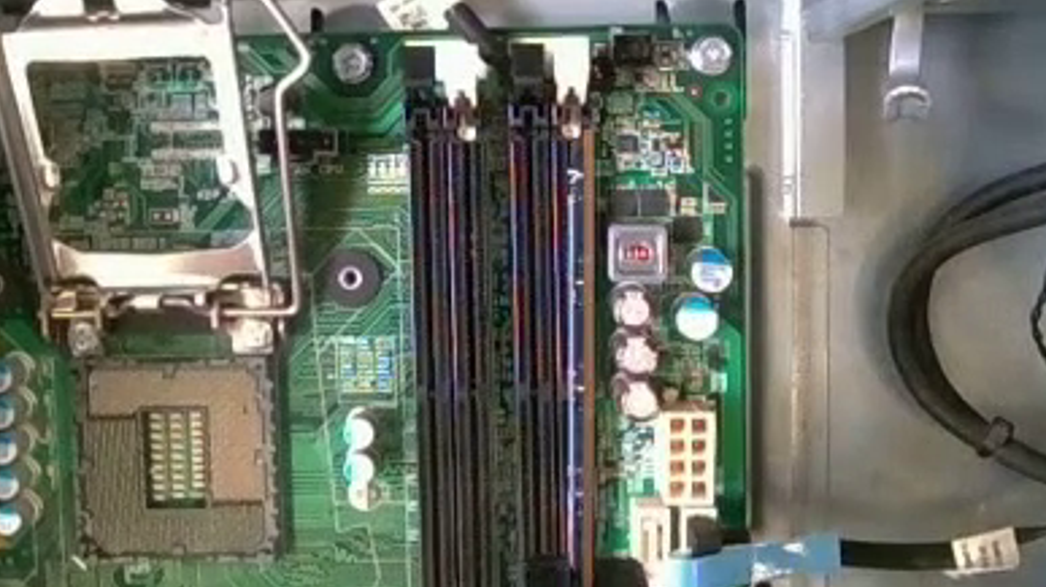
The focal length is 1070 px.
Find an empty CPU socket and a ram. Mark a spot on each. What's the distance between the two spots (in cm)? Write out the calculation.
Empty CPU socket: pixel (171, 442), depth ~ 22.2 cm
Ram: pixel (587, 331), depth ~ 20.8 cm
Gap in the image plane ~ 8.9 cm
Depth gap = 22.2 - 20.8 = 1.4 cm
Distance = sqrt(gap in the image plane**2 + depth gap**2) = sqrt(8.9**2 + 1.4**2) = 9.0 cm
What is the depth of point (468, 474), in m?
0.218
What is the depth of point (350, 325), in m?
0.221
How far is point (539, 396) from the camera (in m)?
0.215
